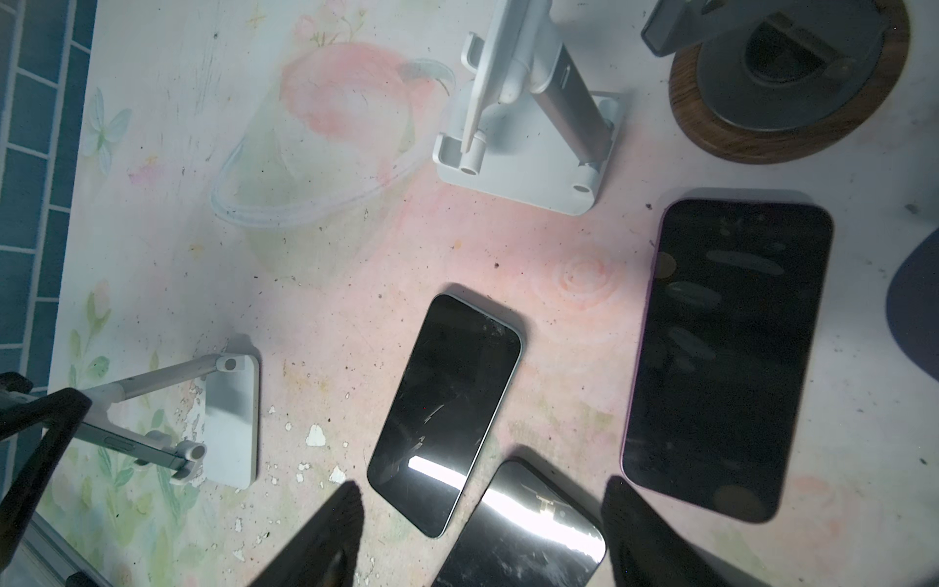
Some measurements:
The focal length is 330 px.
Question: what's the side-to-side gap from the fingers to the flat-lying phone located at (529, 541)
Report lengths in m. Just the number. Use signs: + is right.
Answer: 0.033

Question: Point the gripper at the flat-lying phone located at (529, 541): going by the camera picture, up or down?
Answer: down

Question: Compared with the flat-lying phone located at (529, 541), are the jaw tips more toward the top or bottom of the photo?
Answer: top

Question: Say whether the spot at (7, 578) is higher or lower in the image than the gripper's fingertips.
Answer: lower

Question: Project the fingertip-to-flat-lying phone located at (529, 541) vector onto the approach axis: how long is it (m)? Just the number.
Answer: 0.056

